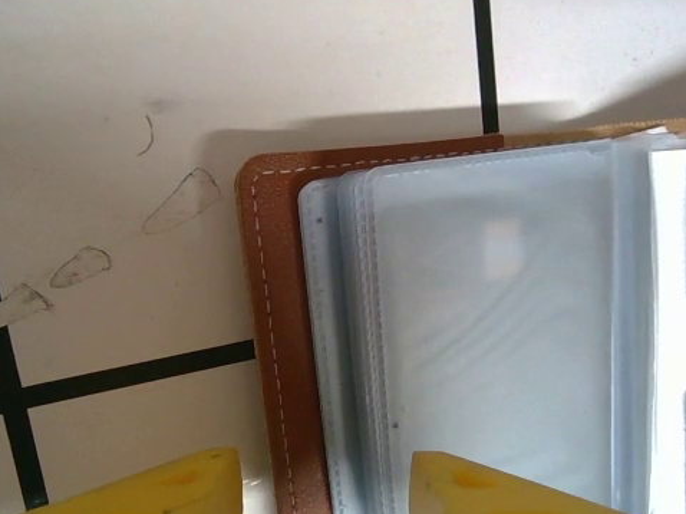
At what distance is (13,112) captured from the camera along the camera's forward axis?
0.09 meters

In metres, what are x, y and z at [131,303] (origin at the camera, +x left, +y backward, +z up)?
(0.038, -0.100, -0.008)

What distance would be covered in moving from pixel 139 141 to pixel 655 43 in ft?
0.39

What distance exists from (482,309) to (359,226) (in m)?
0.03

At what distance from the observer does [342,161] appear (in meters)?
0.10

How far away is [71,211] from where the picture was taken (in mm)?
95

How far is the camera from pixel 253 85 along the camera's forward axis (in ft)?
0.34

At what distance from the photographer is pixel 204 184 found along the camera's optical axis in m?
0.10

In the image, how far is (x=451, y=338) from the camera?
105mm

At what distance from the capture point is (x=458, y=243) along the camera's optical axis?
103 millimetres

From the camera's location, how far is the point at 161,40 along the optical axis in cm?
9.7

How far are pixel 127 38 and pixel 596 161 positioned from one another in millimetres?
90

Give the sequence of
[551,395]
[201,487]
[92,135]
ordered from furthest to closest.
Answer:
[551,395] > [92,135] > [201,487]

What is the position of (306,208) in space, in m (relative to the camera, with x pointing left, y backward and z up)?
(0.006, -0.099, 0.008)

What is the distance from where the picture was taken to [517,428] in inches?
4.47

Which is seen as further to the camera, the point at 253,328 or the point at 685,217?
the point at 685,217

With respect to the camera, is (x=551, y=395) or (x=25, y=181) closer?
(x=25, y=181)

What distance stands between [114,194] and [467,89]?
7.3cm

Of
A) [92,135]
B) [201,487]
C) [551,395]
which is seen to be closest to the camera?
[201,487]

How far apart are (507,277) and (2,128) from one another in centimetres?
9.2

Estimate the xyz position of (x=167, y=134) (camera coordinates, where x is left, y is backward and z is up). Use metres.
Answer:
(0.031, -0.099, 0.022)
